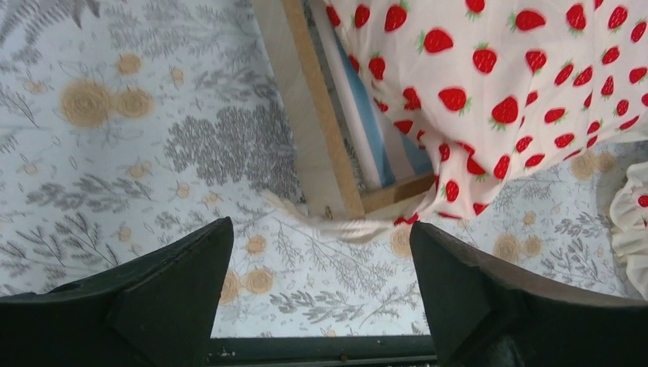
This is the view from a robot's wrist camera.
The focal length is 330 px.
Along the optical axis, what's the offset from pixel (337, 80) to pixel (213, 340)?
~71 mm

Measure the straight-line distance from pixel (444, 306) to pixel (337, 80).
~213 mm

distance from camera to pixel (444, 306)?
~107 mm

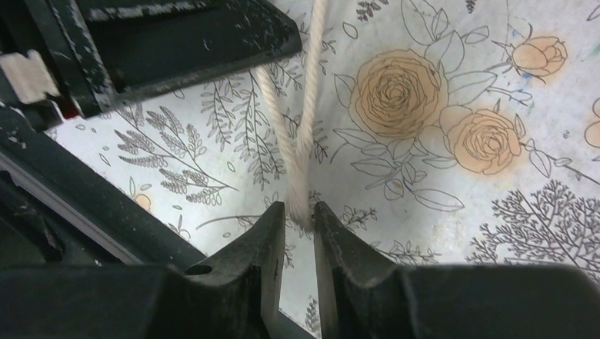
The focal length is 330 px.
Measure the straight-line distance from pixel (368, 4) to pixel (298, 198).
~92 mm

distance from camera to pixel (107, 54)?
~95 mm

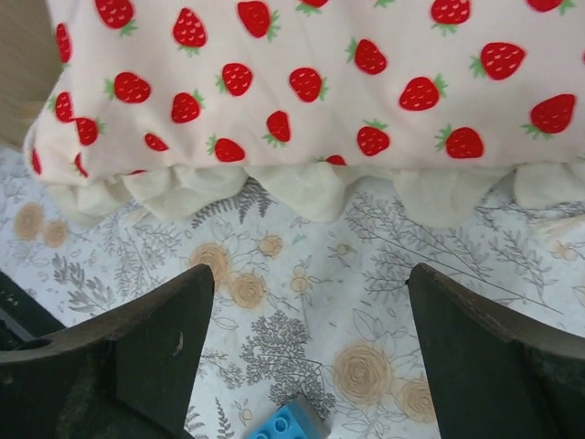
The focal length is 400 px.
Measure the straight-line distance from pixel (57, 274) to pixel (330, 297).
~265 mm

distance from camera to pixel (109, 209)?
~270 mm

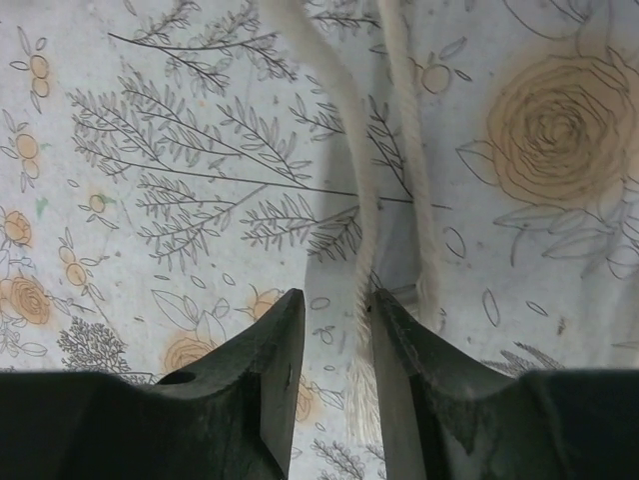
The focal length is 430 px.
Measure the straight-line distance from pixel (586, 348) to pixel (218, 153).
~140 mm

distance from camera to pixel (218, 153)?
~160 mm

